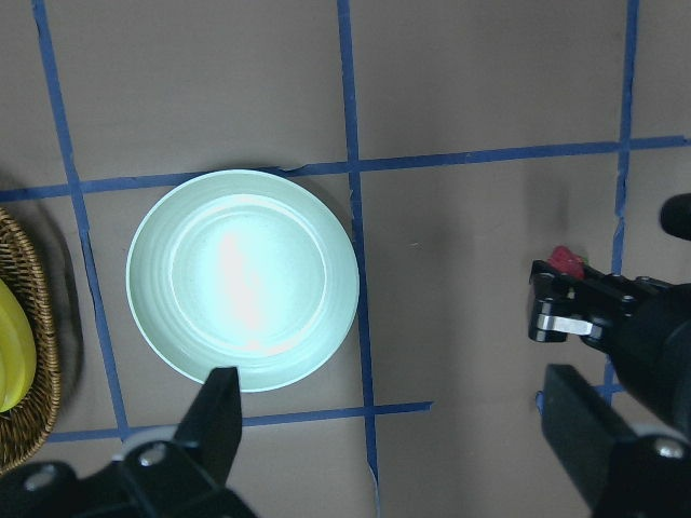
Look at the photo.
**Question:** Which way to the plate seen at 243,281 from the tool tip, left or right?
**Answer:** Left.

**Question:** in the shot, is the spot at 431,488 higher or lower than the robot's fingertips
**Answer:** Lower.

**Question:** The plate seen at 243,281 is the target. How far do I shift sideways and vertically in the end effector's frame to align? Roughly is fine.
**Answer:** Left 0.12 meters and down 0.04 meters.

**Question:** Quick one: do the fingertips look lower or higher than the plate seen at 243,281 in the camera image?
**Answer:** Lower.

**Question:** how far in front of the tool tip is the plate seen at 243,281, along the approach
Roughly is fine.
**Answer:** 0.29 meters.

